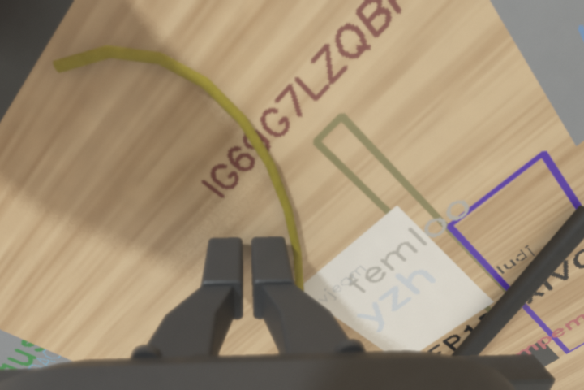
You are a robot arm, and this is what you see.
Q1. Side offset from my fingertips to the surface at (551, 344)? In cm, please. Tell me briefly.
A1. For the surface at (551, 344): 13.8 cm right.

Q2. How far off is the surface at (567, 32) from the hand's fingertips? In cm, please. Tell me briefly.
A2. Looks like 11.0 cm.

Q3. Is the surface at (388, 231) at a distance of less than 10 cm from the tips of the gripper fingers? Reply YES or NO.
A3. YES

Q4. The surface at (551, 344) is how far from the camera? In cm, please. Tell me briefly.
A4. 14.5 cm.

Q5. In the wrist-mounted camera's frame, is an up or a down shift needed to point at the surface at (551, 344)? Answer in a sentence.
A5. Go down.

